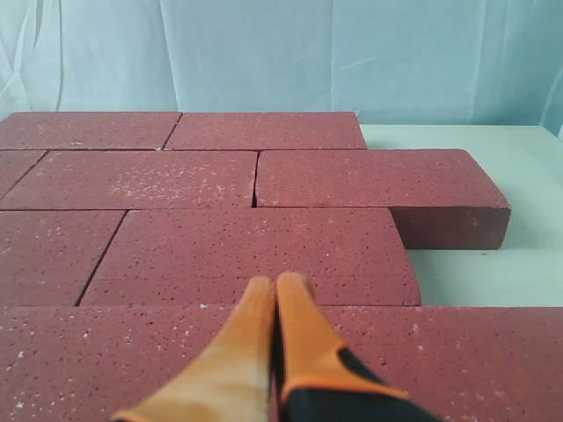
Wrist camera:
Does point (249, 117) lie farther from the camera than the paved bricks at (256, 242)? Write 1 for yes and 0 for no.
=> 1
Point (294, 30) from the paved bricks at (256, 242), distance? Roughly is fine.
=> 0.40 meters.
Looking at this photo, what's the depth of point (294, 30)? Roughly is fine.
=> 0.64 meters.
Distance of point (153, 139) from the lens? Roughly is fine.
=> 0.52 meters.
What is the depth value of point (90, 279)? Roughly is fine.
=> 0.32 meters.
